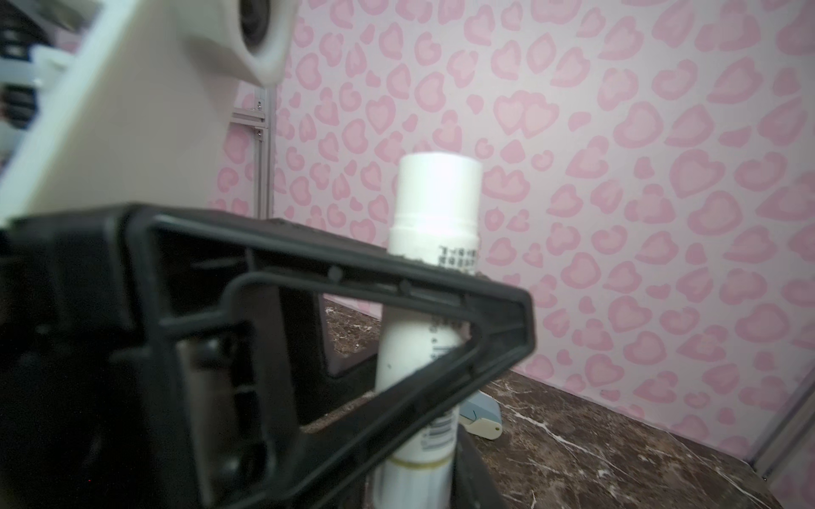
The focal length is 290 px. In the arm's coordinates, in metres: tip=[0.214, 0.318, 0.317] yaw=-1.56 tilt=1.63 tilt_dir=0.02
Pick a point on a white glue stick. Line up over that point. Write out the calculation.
White glue stick: pixel (434, 232)
Going straight down, the gripper lands at: (401, 418)
Error right in the picture ≈ -0.001 m
Error up in the picture ≈ 0.000 m
Picture right, in the arm's axes = (cos(yaw), sin(yaw)) = (cos(-1.56), sin(-1.56)) = (0.011, -1.000)
Picture up, in the arm's axes = (-sin(yaw), cos(yaw)) = (1.000, 0.011)
Move = error right × picture right + error up × picture up = -0.001 × (0.011, -1.000) + 0.000 × (1.000, 0.011) = (0.000, 0.001) m
Goal = tip + move = (0.214, 0.318) + (0.000, 0.001) = (0.214, 0.319) m
Length of the move = √(0.000² + 0.001²) = 0.001 m
Lined up before moving (within 0.02 m)? 0.001 < 0.02, so yes
